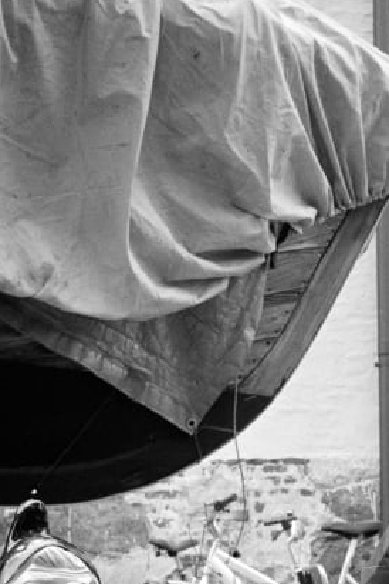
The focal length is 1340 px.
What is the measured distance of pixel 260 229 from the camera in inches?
82.0

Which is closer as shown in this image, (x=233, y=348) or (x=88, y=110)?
(x=88, y=110)

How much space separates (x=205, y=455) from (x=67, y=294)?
122cm

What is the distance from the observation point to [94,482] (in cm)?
330

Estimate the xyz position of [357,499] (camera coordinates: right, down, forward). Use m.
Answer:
(0.92, 1.17, 7.49)

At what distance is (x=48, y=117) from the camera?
1.87m

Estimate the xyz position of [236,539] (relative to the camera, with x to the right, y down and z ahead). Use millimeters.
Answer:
(230, 1376, 7412)

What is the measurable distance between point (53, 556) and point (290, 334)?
110cm

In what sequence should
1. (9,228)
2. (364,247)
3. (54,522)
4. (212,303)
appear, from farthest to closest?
(54,522) > (364,247) > (212,303) > (9,228)

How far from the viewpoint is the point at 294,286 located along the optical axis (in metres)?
2.75

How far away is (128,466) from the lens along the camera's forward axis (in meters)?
3.16

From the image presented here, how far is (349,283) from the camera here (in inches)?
308

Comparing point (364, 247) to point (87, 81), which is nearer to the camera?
point (87, 81)

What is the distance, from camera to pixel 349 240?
2.64 meters

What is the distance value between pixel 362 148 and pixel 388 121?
0.31 ft

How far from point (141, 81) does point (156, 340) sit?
21.7 inches

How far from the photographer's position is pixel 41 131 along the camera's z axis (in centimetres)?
188

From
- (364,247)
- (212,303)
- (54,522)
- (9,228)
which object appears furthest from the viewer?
(54,522)

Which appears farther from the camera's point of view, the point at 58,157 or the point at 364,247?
the point at 364,247

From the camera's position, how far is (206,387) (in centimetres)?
245

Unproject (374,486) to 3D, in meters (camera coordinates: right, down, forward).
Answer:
(1.01, 1.10, 7.49)

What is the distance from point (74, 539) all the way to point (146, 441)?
4.70 meters

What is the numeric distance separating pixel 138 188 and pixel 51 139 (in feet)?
0.54
